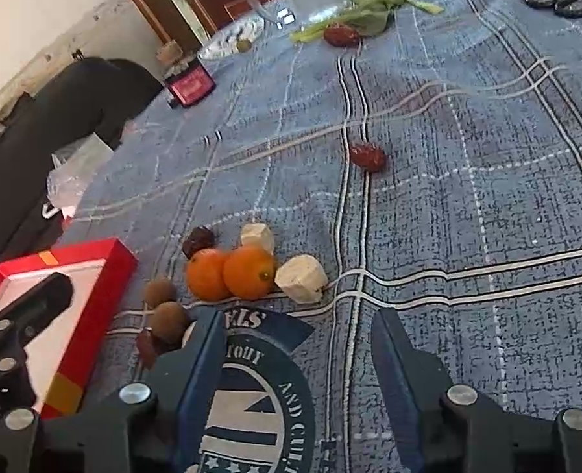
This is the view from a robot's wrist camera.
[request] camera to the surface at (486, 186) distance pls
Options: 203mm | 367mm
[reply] 203mm
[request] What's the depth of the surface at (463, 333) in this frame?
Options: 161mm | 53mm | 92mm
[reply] 161mm
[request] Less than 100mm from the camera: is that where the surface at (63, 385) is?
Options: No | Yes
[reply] No
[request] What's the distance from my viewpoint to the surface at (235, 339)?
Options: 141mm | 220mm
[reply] 220mm
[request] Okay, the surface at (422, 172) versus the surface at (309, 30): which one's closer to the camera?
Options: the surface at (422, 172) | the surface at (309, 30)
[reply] the surface at (422, 172)
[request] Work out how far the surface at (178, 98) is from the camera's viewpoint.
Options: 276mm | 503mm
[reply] 503mm
